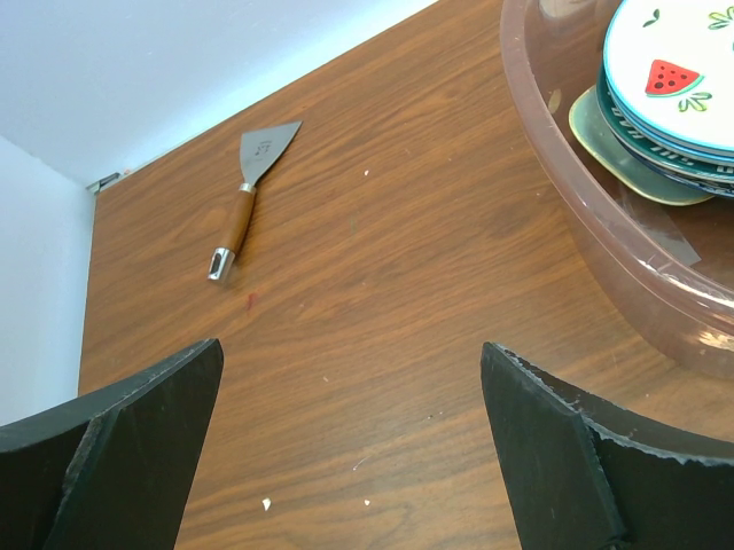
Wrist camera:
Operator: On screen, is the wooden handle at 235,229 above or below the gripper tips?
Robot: Above.
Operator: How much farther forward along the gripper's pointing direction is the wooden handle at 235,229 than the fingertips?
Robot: About 279mm.
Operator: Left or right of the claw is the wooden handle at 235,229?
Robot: Left.
